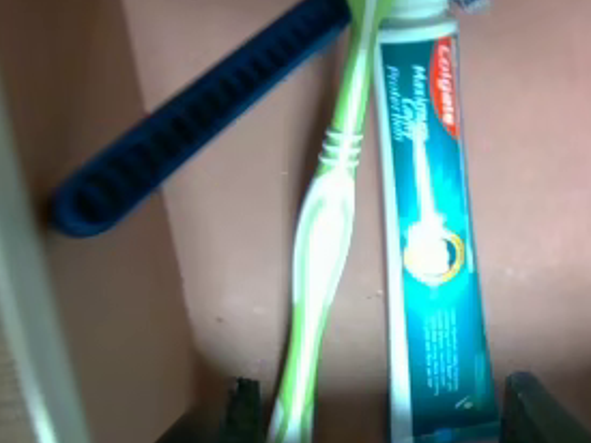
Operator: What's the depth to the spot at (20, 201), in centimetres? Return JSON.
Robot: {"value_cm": 10.5}
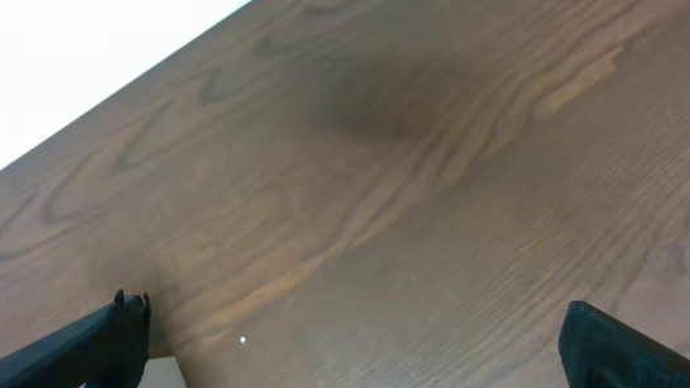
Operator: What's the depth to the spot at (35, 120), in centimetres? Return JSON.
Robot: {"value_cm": 52.7}
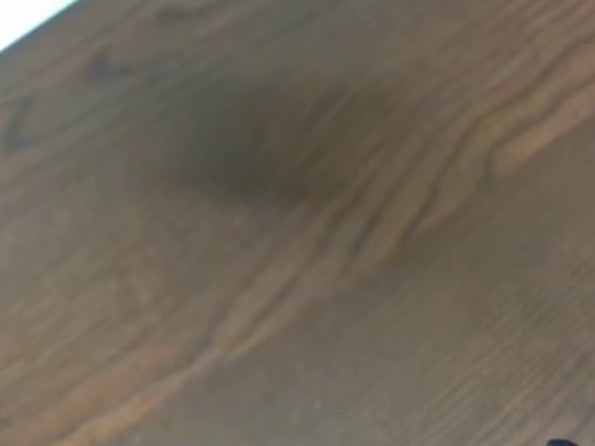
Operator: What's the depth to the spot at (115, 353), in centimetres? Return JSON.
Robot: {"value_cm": 41.8}
